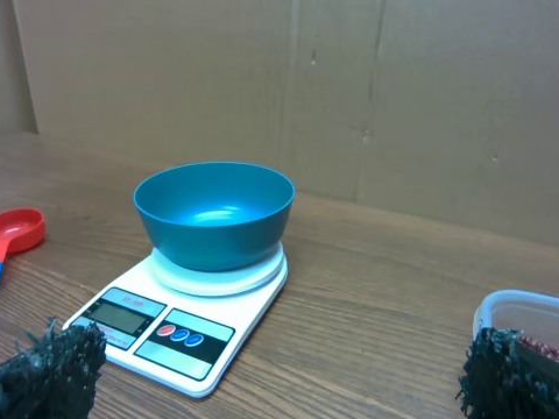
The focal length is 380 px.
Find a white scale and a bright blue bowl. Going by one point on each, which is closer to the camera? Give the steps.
White scale: pixel (177, 314), depth: about 34.2 cm
Bright blue bowl: pixel (213, 204), depth: about 47.8 cm
Compare the depths: 34.2 < 47.8
Closer: white scale
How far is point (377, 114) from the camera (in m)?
0.587
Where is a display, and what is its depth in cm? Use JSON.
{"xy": [114, 315], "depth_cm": 34.0}
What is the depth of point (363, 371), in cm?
32.1
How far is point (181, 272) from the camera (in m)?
0.369
